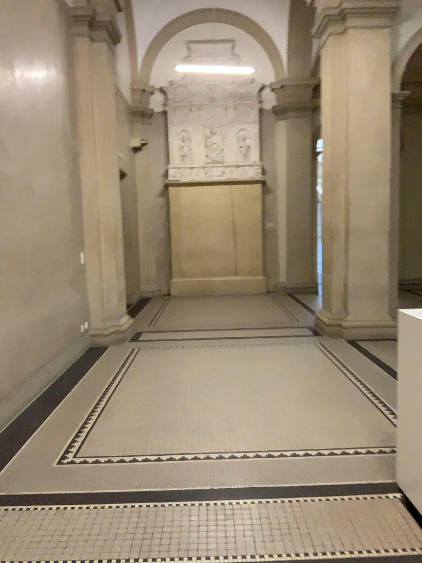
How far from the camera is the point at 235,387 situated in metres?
4.33

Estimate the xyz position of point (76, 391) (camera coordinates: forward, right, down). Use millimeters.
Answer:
(4324, -1237, 1023)

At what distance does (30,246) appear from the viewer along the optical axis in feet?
13.9

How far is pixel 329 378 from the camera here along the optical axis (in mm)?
4477

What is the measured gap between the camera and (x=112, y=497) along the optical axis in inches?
102

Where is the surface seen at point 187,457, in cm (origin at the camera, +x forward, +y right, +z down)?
(301, -16, 113)

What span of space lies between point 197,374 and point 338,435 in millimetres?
1830

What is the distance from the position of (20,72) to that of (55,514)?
3.48m

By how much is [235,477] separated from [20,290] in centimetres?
239

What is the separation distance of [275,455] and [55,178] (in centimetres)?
355

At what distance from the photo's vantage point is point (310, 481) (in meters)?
2.69

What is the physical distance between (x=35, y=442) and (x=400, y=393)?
2.43 meters

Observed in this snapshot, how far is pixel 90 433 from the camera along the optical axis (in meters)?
3.42

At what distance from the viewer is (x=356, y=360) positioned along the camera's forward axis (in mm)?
4980

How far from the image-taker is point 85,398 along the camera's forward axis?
4.15m

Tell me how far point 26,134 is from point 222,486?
3.34 metres

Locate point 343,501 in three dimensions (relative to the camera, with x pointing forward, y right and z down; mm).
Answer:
(2482, 689, 1165)

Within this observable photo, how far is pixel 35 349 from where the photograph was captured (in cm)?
423
